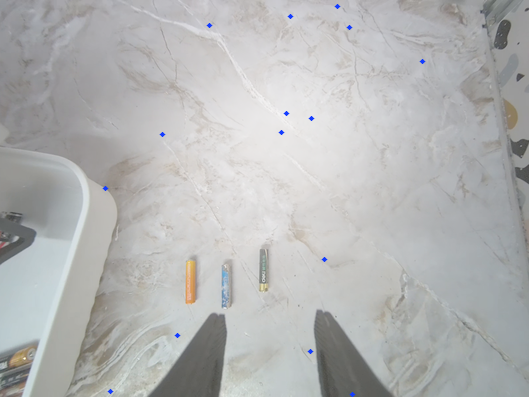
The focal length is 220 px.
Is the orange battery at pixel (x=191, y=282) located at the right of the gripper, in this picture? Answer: no
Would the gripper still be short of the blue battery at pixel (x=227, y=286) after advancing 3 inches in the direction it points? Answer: yes
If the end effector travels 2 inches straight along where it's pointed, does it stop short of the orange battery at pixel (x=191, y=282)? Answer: yes
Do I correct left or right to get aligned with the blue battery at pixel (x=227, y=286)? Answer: Left, as far as I can tell.
